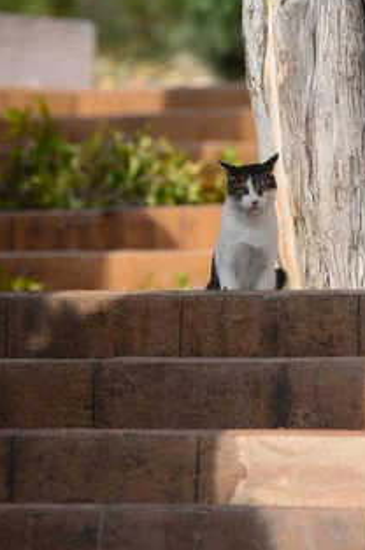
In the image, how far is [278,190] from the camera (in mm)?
14789

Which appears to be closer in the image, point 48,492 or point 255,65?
point 48,492

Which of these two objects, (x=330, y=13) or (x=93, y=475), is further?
(x=330, y=13)

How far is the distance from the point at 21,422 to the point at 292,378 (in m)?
1.00

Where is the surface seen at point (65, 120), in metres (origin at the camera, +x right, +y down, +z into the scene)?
(-0.85, -1.13, 23.28)

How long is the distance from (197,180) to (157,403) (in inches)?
382

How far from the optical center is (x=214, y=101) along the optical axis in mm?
24412

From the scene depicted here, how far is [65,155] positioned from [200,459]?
11.4 metres

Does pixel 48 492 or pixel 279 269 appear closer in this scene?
pixel 48 492

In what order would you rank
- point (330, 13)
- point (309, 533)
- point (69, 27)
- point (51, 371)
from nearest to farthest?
point (309, 533) → point (51, 371) → point (330, 13) → point (69, 27)

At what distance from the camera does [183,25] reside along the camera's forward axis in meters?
36.1

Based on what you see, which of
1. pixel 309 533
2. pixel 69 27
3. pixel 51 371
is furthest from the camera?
pixel 69 27

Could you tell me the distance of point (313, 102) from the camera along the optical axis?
14.2 metres

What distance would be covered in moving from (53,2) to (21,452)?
1019 inches

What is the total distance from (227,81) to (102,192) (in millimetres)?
14208

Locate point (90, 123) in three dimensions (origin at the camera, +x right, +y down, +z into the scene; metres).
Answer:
(-0.66, -1.09, 22.96)

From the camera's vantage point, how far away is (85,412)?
11206 millimetres

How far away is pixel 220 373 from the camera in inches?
436

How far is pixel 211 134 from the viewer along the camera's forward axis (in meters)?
22.8

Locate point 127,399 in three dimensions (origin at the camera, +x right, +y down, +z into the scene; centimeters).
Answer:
(-19, 44, 1116)

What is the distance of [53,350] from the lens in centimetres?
1196

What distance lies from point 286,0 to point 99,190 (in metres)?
7.03

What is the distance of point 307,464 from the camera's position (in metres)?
10.2
